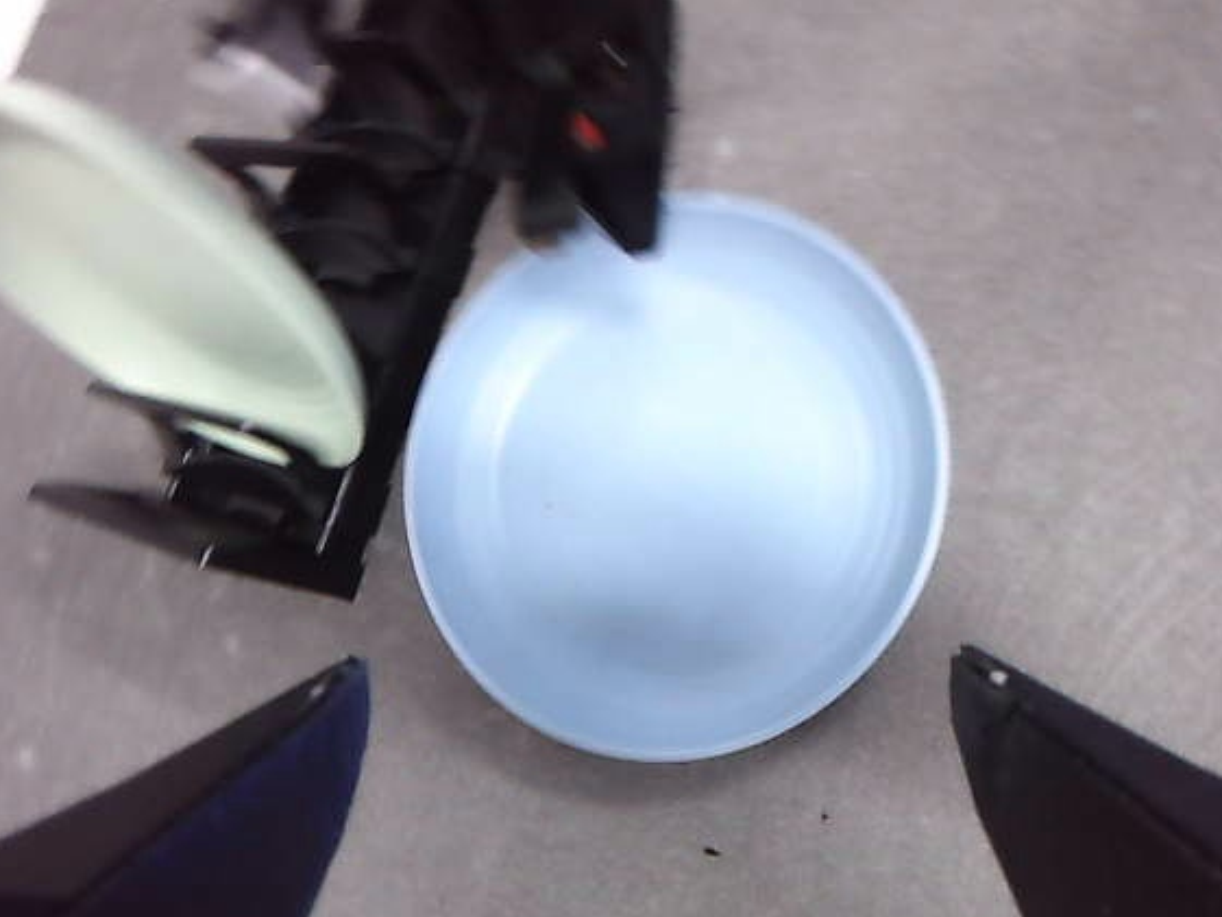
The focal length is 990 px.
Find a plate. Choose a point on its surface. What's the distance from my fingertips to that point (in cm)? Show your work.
Where the fingertips would meet: pixel (660, 684), depth ≈ 13.3 cm
Plate: pixel (676, 484), depth ≈ 37.2 cm
Forward = object depth - fingertip depth = 37.2 - 13.3 = 23.9 cm
Right of the fingertips ≈ 0.6 cm
Down from the fingertips ≈ -2.7 cm
Total distance = sqrt(forward^2 + right^2 + down^2) = sqrt(23.9^2 + 0.6^2 + (-2.7)^2) = 24.1 cm
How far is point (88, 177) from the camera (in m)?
0.35
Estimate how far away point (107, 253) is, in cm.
40.5
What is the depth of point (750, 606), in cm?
34.8
